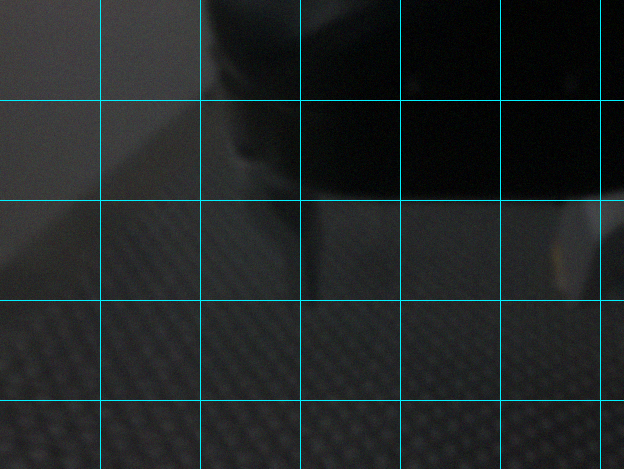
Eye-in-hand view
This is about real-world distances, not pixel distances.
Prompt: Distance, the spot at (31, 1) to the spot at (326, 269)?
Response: roughly 112.7 centimeters

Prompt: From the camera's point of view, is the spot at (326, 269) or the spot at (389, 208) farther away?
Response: the spot at (389, 208)

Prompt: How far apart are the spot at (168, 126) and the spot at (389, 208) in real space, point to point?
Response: roughly 27.9 centimeters

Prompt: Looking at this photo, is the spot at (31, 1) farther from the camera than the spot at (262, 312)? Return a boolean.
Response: true

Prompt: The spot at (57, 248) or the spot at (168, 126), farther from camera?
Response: the spot at (168, 126)

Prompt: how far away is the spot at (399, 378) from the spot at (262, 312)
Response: roughly 11.8 centimeters

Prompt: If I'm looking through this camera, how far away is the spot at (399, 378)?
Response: roughly 49.1 centimeters

